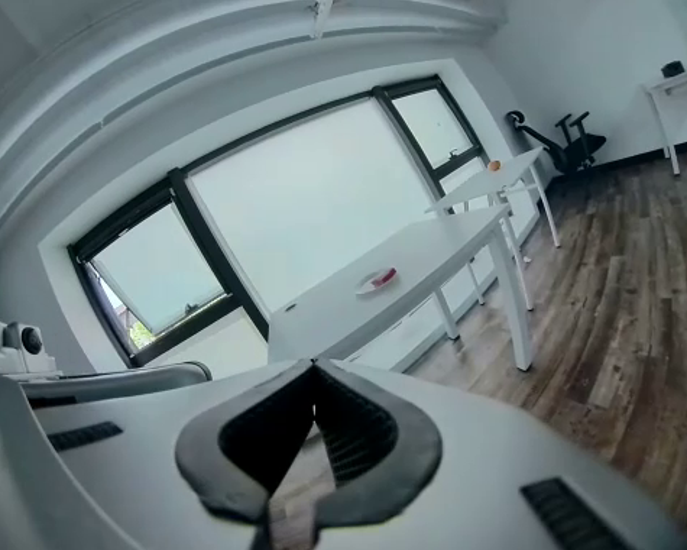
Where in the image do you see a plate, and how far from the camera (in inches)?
(381,278), 23.2 in
